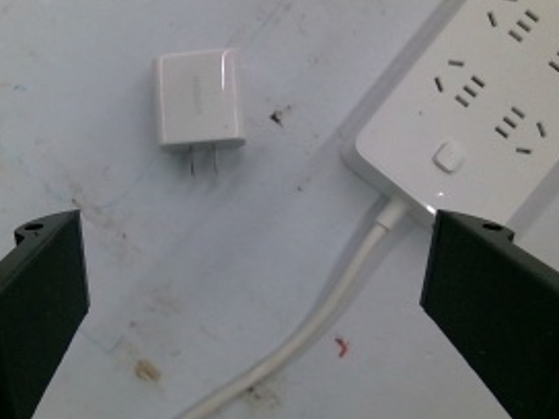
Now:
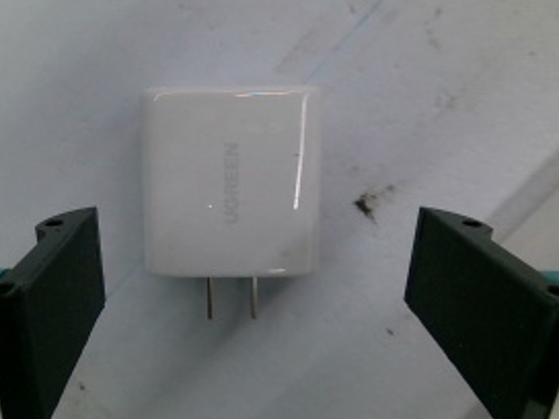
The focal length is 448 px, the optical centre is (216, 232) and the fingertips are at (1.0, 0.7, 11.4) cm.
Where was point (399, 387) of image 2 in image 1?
[309, 222]
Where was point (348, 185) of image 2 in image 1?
[266, 108]
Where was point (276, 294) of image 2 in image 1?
[231, 170]
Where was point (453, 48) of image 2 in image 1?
[312, 33]
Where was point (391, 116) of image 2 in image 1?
[285, 69]
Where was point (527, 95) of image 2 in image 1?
[355, 53]
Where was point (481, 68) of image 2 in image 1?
[329, 42]
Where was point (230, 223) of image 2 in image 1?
[198, 115]
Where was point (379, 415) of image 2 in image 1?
[299, 241]
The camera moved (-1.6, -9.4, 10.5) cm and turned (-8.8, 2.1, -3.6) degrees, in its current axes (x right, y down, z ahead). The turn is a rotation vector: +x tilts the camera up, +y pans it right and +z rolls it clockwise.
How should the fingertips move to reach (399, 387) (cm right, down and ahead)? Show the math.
Same point in image 1: (309, 222)
Lens distortion: small
Corrected for the turn = (309, 222) rotated by (8.8, -2.1, 3.6) degrees = (296, 158)
Shift in y = 158 − 387 = -229 px
Pixels from centre = 158 − 232 = -74 px
Depth = (focal length × move down − pixels from centre × move ahead) / shift = (448 × (-9.4) − (-74) × 10.5) / (-229) = (-4211.2 − (-777)) / (-229) = -3434.2 / (-229) = 15.0 cm
Right of the camera = (x − centre x) × depth / focal length = (399 − 216) × 15.0 / 448 = 6.1 cm
Down from the camera = (y − centre y) × depth / focal length = (387 − 232) × 15.0 / 448 = 5.2 cm
Offset = (right, down, depth) − fingertips = (6.1, 5.2, 15.0) − (1.0, 0.7, 11.4) = (5.1, 4.5, 3.6) cm
If I closed now, would that point be between the fingertips? no
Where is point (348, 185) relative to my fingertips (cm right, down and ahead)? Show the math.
Same point in image 1: (266, 108)
Lens distortion: small
Corrected for the turn = (266, 108) rotated by (8.8, -2.1, 3.6) degrees = (262, 34)
Shift in y = 34 − 185 = -151 px
Pixels from centre = 34 − 232 = -198 px
Depth = (focal length × move down − pixels from centre × move ahead) / shift = (448 × (-9.4) − (-198) × 10.5) / (-151) = (-4211.2 − (-2079)) / (-151) = -2132.2 / (-151) = 14.1 cm
Right of the camera = (x − centre x) × depth / focal length = (348 − 216) × 14.1 / 448 = 4.2 cm
Down from the camera = (y − centre y) × depth / focal length = (185 − 232) × 14.1 / 448 = -1.5 cm
Offset = (right, down, depth) − fingertips = (4.2, -1.5, 14.1) − (1.0, 0.7, 11.4) = (3.2, -2.2, 2.7) cm
If I closed now, would that point be between the fingertips? no
